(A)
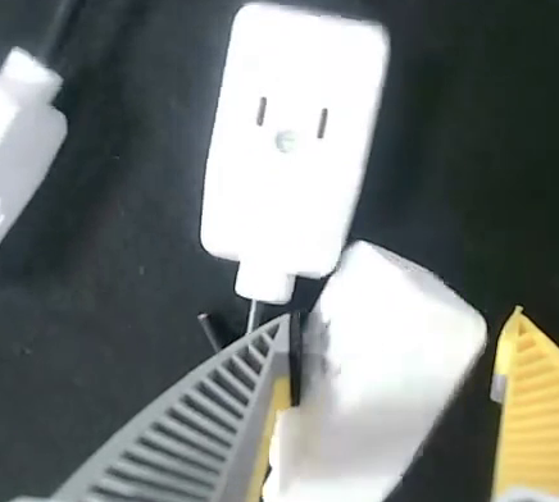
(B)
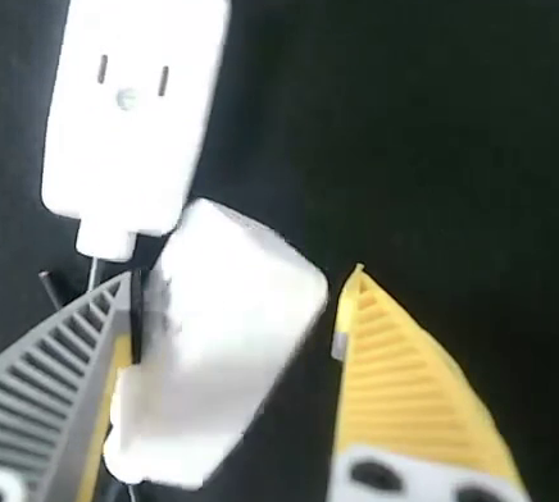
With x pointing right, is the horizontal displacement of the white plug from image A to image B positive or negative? Negative.
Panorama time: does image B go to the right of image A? Yes.
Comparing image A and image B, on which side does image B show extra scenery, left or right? Right.
